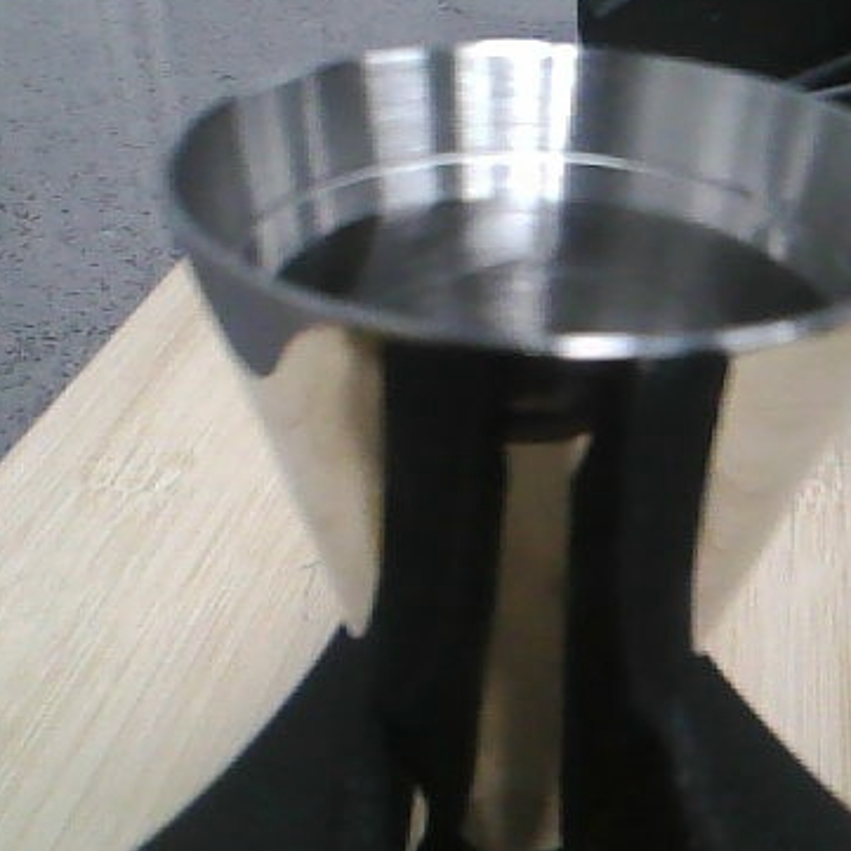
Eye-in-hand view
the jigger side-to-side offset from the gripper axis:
0.003 m to the right
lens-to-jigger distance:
0.096 m
